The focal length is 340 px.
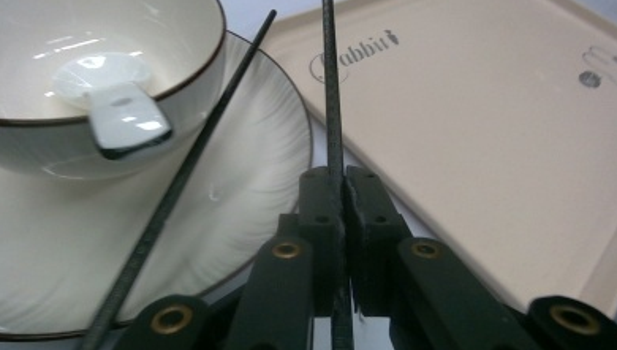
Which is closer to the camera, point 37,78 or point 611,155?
point 37,78

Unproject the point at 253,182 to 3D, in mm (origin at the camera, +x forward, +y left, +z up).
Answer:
(176, 28, -4)

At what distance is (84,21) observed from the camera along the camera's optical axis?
16.5cm

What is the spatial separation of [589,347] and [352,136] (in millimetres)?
176

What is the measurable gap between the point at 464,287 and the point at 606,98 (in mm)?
353

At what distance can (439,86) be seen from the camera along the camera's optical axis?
26.6 cm

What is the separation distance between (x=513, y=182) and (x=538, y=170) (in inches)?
1.13

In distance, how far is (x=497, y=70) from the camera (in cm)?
29.5

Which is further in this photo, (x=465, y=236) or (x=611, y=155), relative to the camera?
(x=611, y=155)

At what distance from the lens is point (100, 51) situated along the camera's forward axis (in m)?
0.171

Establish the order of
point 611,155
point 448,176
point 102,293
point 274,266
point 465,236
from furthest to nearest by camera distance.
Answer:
point 611,155 > point 448,176 > point 465,236 > point 102,293 > point 274,266

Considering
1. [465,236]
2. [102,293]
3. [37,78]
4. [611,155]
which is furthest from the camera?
[611,155]

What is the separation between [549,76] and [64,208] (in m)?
0.375

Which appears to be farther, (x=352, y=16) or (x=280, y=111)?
(x=352, y=16)

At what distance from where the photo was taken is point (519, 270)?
189mm

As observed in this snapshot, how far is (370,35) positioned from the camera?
0.286 meters

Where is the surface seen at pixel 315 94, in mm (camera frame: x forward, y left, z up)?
(233, -5, 55)

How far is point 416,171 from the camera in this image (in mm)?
212

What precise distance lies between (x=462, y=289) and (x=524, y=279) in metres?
0.160

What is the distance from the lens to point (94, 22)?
16.7 centimetres

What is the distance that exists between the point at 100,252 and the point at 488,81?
296mm

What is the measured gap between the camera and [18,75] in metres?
0.153

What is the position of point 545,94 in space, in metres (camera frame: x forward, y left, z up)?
(0.290, -0.200, 0.068)
